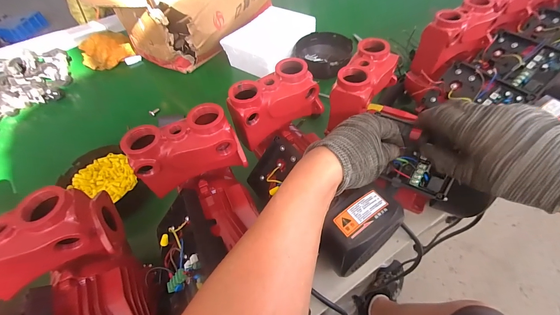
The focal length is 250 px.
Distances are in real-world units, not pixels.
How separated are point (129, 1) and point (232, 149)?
0.59 meters

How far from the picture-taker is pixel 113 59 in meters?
0.69

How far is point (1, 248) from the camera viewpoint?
21.5 cm

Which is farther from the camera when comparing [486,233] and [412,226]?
[486,233]

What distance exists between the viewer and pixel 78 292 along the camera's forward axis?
26.3 centimetres

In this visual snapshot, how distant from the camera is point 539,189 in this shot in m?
0.22

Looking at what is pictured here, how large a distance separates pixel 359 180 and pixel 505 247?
121.7 centimetres

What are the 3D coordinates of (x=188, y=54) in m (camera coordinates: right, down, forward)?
(-0.230, -0.260, 0.624)

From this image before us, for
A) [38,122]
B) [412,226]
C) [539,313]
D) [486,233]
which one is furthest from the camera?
[486,233]

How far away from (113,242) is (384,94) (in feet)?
1.80

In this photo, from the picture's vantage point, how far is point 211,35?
1.956 ft

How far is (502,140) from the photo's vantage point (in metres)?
0.22

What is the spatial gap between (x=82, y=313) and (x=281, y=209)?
23.8 centimetres

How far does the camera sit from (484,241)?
3.515ft

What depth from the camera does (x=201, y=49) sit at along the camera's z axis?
0.60 m

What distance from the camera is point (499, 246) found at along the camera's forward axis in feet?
3.43

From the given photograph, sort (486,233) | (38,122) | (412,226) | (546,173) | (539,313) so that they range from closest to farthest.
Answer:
(546,173)
(412,226)
(38,122)
(539,313)
(486,233)

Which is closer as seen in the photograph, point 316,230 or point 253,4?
point 316,230

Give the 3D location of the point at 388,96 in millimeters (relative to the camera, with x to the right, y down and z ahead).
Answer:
(240, -135, 549)

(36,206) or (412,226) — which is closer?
(36,206)

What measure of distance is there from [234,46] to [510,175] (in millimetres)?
589

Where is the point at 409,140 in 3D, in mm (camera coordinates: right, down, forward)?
(187, -25, 357)

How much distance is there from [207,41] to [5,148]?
517mm
